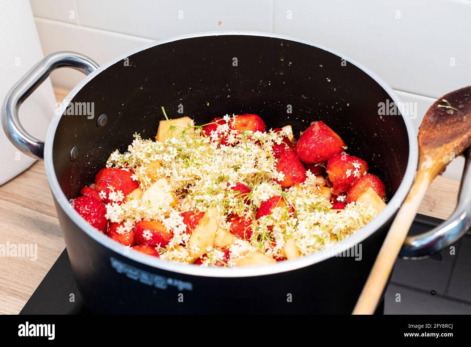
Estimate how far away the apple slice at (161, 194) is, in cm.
33.0
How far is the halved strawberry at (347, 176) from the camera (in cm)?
34.4
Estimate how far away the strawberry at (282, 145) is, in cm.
37.8
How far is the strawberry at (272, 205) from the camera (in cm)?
31.7
